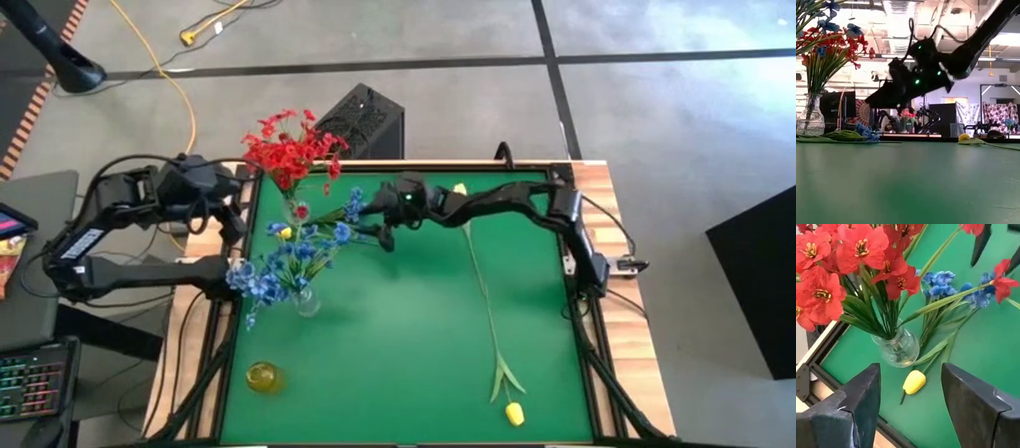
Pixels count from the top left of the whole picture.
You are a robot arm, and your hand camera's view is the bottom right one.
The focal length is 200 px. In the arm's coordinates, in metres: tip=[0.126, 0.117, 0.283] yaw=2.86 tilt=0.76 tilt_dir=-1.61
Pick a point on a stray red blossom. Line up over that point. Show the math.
Stray red blossom: at (1002, 279)
Spot straight below the gripper: (933, 405)
Offset right in the picture ≈ 0.072 m
Offset up in the picture ≈ 0.081 m
Picture right, in the arm's axes = (cos(yaw), sin(yaw)) = (cos(2.86), sin(2.86)) = (-0.961, 0.278)
Picture up, in the arm's axes = (-sin(yaw), cos(yaw)) = (-0.278, -0.961)
Move = offset right * picture right + offset up * picture up = 0.072 * (-0.961, 0.278) + 0.081 * (-0.278, -0.961) = (-0.092, -0.058) m
New position = tip + move = (0.126, 0.117) + (-0.092, -0.058) = (0.034, 0.059) m
Distance to move = sqrt((-0.092)^2 + (-0.058)^2) = 0.109 m
Already lined up (within 0.02 m)? 0.109 >= 0.02, so no
